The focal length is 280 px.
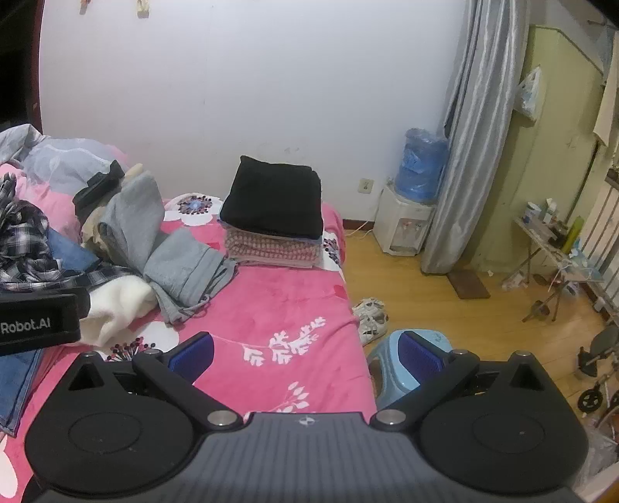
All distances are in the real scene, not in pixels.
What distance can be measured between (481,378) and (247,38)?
1586 mm

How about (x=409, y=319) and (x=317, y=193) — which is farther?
(x=409, y=319)

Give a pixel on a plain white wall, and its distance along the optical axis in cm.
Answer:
[250, 85], 126.1 cm

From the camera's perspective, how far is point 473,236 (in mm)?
1537

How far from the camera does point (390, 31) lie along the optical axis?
107.0cm

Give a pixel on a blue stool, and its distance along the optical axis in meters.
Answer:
[390, 367], 0.788 meters

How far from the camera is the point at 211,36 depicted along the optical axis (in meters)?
1.055

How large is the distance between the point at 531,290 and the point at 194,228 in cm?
212.4

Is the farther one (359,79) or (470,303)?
(470,303)

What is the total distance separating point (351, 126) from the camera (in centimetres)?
143.5

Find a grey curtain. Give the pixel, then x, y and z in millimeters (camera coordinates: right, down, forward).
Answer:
(465, 155), at (780, -536, 1199)

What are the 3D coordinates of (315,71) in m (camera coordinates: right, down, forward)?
(0.038, -0.979, 1.233)

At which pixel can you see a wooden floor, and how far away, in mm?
[444,310], 1423 mm

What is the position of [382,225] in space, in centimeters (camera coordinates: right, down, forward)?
(46.6, -23.7, 173.4)

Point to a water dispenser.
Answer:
(405, 225)

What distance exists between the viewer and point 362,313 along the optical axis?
120.7 centimetres

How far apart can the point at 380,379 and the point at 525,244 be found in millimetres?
1455

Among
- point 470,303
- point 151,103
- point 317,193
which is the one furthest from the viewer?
point 470,303

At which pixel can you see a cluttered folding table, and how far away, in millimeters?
(552, 250), 1138 millimeters

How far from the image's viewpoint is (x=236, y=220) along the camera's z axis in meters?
0.682

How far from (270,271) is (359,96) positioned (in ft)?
3.779

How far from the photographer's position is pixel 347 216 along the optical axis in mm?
1821

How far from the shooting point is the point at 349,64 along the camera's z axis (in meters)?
1.203
